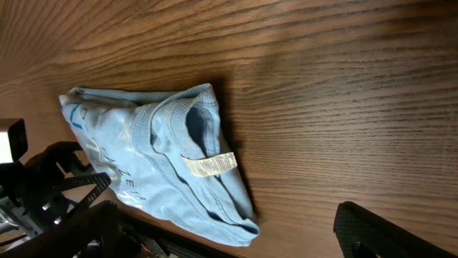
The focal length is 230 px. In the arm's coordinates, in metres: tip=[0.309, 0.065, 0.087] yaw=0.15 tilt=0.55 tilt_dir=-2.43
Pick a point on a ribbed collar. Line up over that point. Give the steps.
Ribbed collar: pixel (193, 122)
Going straight down, the gripper lands at: (291, 98)
Offset right in the picture ≈ -0.065 m
Offset up in the picture ≈ -0.028 m
Picture right, in the arm's axes = (cos(yaw), sin(yaw)) = (cos(0.15), sin(0.15)) = (0.989, 0.149)
Picture up, in the arm's axes = (-sin(yaw), cos(yaw)) = (-0.149, 0.989)
Move = offset right · picture right + offset up · picture up = -0.065 · (0.989, 0.149) + (-0.028) · (-0.149, 0.989) = (-0.060, -0.037) m
Target = tip + move = (0.309, 0.065) + (-0.060, -0.037) = (0.249, 0.028) m
Length of the move = √((-0.060)² + (-0.037)²) = 0.070 m
Lined up already (within 0.02 m)? 0.070 ≥ 0.02, so no
